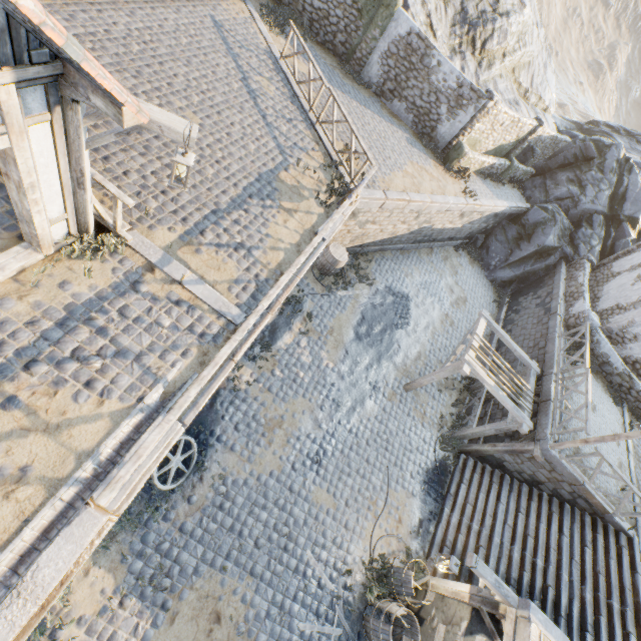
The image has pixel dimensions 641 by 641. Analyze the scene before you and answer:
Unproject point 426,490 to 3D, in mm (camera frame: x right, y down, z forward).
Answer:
(3650, 5864, 11070)

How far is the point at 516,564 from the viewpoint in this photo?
31.9 feet

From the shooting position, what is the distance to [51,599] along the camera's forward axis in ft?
12.5

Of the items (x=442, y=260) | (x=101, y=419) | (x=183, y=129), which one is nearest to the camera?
(x=183, y=129)

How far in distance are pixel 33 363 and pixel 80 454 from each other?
1.53m

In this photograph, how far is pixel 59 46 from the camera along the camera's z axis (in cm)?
270

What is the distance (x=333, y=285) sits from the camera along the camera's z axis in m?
13.3

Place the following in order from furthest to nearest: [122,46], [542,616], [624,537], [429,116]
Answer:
[429,116] → [624,537] → [122,46] → [542,616]

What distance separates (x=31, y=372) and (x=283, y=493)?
6.54 meters

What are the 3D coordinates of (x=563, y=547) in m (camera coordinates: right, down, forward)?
(7.54, 7.04, 9.95)

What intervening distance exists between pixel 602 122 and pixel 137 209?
122 feet

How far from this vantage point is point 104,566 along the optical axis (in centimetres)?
646

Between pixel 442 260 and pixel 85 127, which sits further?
pixel 442 260

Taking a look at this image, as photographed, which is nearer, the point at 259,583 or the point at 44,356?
the point at 44,356

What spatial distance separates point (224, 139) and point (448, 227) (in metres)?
12.7

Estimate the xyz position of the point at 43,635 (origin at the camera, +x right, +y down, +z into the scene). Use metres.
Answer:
(-4.84, 5.51, 5.60)

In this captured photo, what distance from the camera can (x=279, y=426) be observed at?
954 cm

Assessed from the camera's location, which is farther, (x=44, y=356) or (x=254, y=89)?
(x=254, y=89)

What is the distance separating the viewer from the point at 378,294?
570 inches

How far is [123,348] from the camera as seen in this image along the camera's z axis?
5.40 m

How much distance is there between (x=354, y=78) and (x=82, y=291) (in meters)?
16.2

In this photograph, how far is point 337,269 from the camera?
510 inches

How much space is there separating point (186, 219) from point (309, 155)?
5.55 meters
